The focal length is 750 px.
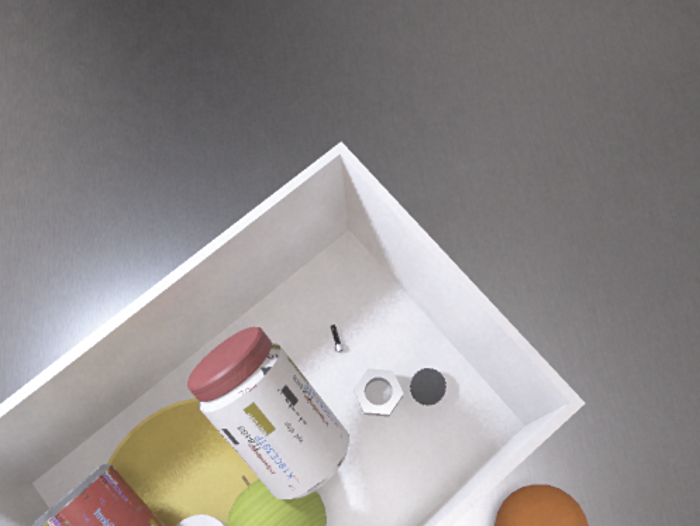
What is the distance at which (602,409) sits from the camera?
671 mm

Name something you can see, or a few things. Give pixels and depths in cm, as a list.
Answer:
- jar (269, 413): 50.4 cm
- cap (427, 387): 66.6 cm
- nut (371, 378): 66.4 cm

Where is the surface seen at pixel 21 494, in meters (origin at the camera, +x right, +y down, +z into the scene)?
(-0.274, 0.193, 0.632)

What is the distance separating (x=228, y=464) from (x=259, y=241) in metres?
0.208

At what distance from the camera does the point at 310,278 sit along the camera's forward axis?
716 mm

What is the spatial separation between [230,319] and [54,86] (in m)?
0.326

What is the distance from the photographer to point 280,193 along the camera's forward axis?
1.844 ft

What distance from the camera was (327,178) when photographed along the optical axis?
59.1cm

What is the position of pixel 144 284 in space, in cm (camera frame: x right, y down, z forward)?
(-19.7, 2.0, 72.4)

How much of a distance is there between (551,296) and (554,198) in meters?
0.101

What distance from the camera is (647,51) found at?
2.559 feet

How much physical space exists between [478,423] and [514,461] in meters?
0.172

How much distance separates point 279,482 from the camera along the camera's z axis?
20.55 inches

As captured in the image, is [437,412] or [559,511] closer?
[559,511]

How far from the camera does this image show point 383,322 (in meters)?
0.700

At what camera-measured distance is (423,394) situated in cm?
66.4
